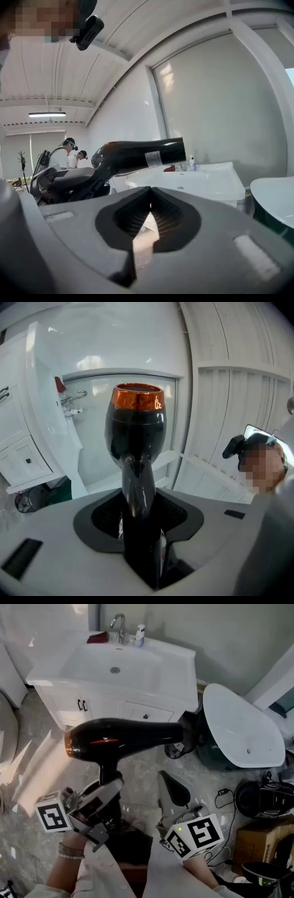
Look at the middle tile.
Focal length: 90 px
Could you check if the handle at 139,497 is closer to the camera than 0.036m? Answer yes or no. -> No.
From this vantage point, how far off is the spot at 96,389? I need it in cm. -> It's about 77.5cm away.
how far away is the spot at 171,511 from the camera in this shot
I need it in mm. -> The depth is 76mm.
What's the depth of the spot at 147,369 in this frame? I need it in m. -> Estimated at 0.868m.
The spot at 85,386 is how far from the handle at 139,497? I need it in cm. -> Close to 117.0cm.
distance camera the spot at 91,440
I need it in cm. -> Roughly 101.8cm from the viewpoint.
